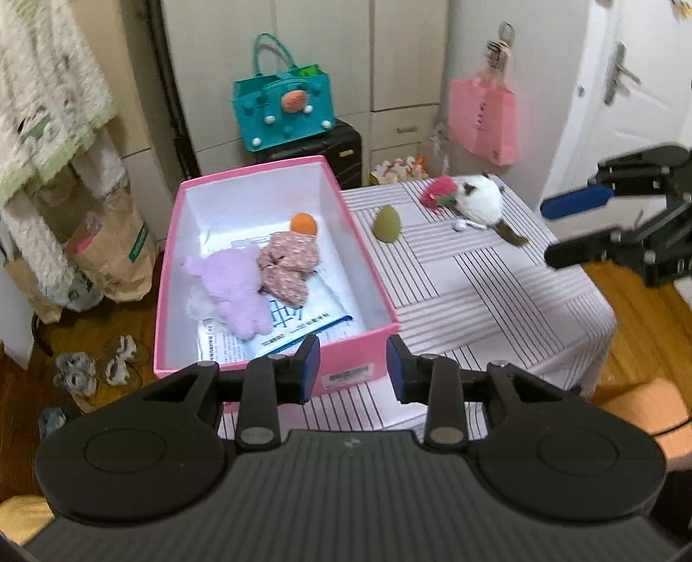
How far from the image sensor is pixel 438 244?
1.494 ft

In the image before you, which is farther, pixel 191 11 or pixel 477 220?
pixel 191 11

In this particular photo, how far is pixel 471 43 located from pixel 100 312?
1.88 m

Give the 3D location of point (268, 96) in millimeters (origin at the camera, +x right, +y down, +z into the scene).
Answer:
(-223, -472, 790)

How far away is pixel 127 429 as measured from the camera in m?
0.05

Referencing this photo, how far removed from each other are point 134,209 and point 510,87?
136.9 centimetres

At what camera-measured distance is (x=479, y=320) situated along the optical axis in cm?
36.6

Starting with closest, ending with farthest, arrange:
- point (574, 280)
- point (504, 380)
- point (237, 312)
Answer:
point (504, 380) → point (237, 312) → point (574, 280)

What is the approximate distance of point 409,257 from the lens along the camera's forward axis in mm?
437

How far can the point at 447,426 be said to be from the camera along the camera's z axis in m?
0.06

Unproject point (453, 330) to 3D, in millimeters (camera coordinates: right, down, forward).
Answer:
(122, 75, 357)

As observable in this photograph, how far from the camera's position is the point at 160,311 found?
0.801 ft

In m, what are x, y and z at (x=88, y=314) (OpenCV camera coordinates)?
(-1.174, 0.216, 1.093)

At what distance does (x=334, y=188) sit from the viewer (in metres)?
0.38

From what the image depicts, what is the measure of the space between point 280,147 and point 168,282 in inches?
29.37

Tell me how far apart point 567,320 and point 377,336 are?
11.64 inches

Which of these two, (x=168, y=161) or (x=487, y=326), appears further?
(x=168, y=161)

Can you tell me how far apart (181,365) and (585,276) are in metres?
0.55

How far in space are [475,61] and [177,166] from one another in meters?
1.26

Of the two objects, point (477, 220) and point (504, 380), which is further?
point (477, 220)

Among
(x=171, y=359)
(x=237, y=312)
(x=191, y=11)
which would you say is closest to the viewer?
(x=171, y=359)

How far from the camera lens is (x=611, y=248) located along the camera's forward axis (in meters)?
0.13

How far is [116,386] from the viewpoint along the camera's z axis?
866 millimetres
